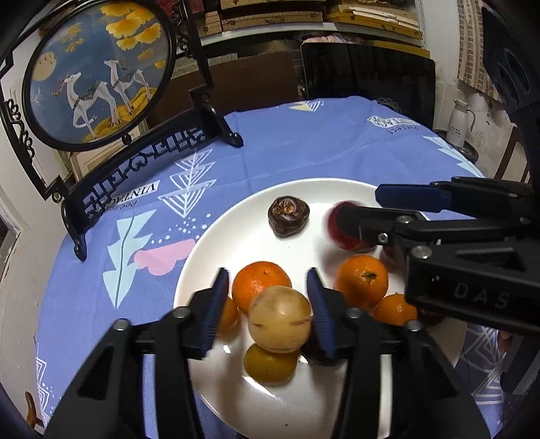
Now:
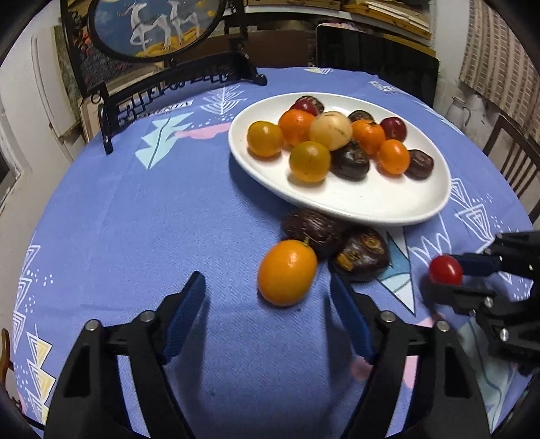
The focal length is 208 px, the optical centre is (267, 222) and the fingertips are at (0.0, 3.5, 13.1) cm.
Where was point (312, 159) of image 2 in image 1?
[268, 374]
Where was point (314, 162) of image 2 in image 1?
[271, 376]
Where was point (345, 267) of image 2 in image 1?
out of view
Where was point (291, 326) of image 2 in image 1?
out of view
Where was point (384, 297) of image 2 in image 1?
out of view
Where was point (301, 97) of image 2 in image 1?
[277, 203]
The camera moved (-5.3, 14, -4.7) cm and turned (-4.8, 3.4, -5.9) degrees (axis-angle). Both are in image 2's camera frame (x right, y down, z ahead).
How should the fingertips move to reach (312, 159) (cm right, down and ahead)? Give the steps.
Match in image 1: (268, 374)
Lens distortion: too large to triangulate
Estimated depth: about 16.2 cm
Right of the camera: about 3.7 cm
Down from the camera: about -5.1 cm
From the fingertips = (right, down, depth) - fingertips = (3.7, -5.1, 16.2) - (0.0, 3.5, 13.1) = (3.7, -8.6, 3.1) cm
Is that point where the fingertips would close? no
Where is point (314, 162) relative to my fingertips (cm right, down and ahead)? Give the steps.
Match in image 1: (271, 376)
Lens distortion: too large to triangulate
Estimated depth: about 16.3 cm
Right of the camera: about 3.9 cm
Down from the camera: about -4.9 cm
From the fingertips = (right, down, depth) - fingertips = (3.9, -4.9, 16.3) - (0.0, 3.5, 13.1) = (3.9, -8.4, 3.2) cm
Is that point where the fingertips would close? no
